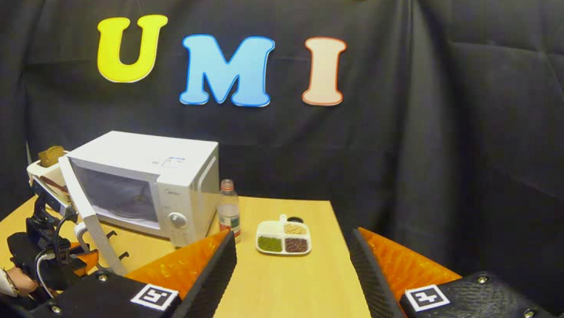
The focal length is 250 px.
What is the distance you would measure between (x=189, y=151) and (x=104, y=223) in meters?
0.40

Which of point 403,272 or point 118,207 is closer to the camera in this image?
point 403,272

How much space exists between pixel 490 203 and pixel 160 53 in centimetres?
118.8

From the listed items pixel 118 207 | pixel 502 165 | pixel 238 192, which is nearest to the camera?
pixel 502 165

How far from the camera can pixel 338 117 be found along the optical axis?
2.872 ft

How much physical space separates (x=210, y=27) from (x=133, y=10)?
1.168 ft

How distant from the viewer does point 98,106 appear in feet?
2.54

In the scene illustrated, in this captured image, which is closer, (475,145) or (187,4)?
(475,145)

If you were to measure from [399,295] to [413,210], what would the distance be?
75.0 centimetres

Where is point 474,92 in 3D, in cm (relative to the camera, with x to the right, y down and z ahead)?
(55.6, -19.9, 52.6)

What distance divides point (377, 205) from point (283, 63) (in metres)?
0.73

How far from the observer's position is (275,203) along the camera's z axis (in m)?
0.85

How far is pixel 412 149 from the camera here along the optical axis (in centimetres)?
72.8

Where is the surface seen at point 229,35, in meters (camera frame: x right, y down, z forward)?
(-0.194, -0.486, 0.753)

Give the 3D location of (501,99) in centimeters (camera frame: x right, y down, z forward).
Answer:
(58.9, -15.9, 44.7)

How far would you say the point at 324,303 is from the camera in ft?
1.49

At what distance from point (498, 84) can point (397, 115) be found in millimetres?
420

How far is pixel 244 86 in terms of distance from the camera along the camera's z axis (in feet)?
2.69

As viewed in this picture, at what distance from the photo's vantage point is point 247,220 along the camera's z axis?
29.39 inches

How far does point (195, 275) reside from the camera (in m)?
0.10

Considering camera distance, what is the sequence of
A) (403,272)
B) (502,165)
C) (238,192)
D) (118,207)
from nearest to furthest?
(403,272)
(502,165)
(118,207)
(238,192)

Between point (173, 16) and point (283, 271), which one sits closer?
point (283, 271)

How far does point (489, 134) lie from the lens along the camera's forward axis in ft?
1.61
